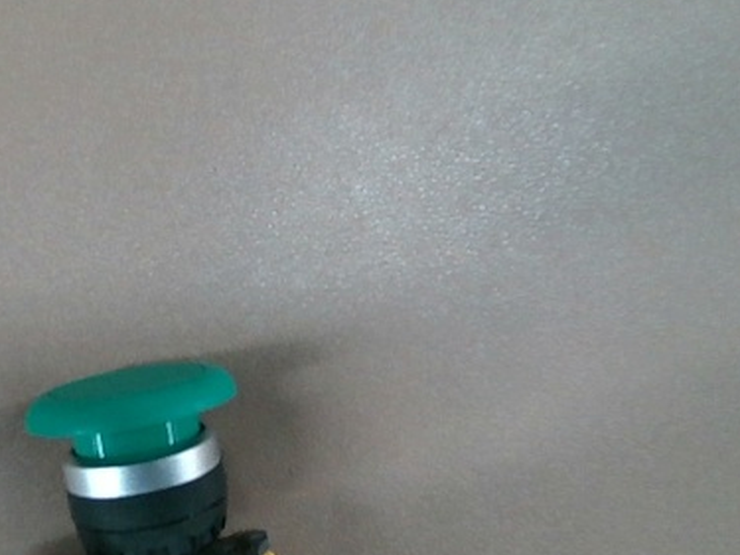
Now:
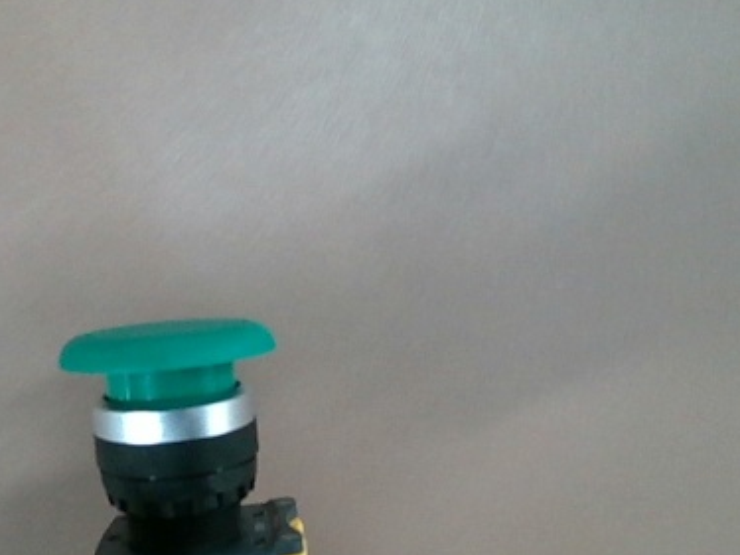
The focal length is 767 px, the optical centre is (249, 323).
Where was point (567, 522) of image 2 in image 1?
out of view
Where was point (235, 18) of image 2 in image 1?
[188, 157]
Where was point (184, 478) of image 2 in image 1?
moved
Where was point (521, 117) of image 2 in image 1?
[567, 373]
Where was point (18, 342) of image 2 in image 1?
out of view
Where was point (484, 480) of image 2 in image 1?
out of view
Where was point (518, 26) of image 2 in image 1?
[581, 247]
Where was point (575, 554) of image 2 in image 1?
out of view
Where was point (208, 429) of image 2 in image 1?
moved
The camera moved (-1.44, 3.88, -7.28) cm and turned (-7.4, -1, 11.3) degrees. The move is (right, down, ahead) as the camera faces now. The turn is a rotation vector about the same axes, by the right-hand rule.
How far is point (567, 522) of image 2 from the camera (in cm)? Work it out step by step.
In image 1: out of view, so can't triangulate
Depth: about 25.2 cm
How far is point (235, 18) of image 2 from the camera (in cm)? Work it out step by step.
In image 1: (188, 157)
Lens distortion: small
Without the rotation = (188, 157) rotated by (7.4, 1, -11.3) degrees = (157, 65)
Disparity in x = 157 - 235 = -78 px
Pixels from centre = 157 - 249 = -92 px
Depth = (focal length * move right - pixels from centre * move ahead) / disparity = (767 * (-1.44) - (-92) * (-7.28)) / (-78) = (-1104.48 - 669.76) / (-78) = -1774.24 / (-78) = 22.7 cm
